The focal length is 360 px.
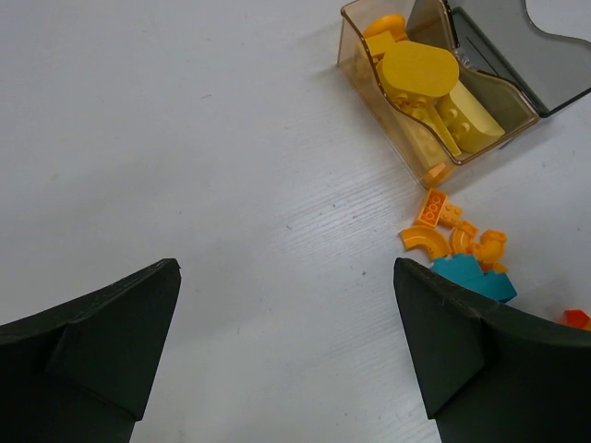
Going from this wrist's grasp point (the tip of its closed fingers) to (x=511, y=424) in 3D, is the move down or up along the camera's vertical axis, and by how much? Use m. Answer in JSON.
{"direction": "down", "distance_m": 0.023}

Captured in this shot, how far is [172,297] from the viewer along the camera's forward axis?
144 millimetres

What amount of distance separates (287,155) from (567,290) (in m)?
0.262

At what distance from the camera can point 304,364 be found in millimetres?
278

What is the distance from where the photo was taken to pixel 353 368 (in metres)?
0.278

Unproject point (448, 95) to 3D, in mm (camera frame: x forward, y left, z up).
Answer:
(305, -128, 112)

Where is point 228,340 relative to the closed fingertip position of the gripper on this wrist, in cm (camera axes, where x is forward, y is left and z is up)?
(13.2, 4.8, -7.2)

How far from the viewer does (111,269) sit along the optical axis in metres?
0.293

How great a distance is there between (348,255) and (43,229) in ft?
0.843

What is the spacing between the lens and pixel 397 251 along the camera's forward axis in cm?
30.3

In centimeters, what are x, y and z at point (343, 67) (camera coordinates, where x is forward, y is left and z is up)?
(34.2, -4.3, 15.1)

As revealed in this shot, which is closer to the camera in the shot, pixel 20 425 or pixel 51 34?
pixel 20 425

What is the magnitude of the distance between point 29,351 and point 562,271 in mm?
360

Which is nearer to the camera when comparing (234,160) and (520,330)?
(520,330)

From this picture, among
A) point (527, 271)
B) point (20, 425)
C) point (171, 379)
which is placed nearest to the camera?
point (20, 425)

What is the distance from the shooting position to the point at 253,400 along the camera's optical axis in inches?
10.63

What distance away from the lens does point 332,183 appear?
318 millimetres

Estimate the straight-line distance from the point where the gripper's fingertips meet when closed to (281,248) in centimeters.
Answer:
15.2

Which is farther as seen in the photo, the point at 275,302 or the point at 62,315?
the point at 275,302

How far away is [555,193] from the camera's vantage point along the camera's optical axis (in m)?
0.320

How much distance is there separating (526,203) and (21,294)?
432 mm

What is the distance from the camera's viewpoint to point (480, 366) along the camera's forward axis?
79 millimetres

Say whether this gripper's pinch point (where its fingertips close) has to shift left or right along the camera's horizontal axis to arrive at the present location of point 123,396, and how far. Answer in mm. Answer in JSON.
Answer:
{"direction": "left", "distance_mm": 45}

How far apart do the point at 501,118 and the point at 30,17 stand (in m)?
0.454

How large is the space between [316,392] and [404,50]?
0.281m

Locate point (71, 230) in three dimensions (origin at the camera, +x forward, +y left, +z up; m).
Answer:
(0.301, 0.191, -0.003)

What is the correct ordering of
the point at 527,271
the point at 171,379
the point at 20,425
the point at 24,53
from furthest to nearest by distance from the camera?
the point at 24,53 > the point at 527,271 > the point at 171,379 > the point at 20,425
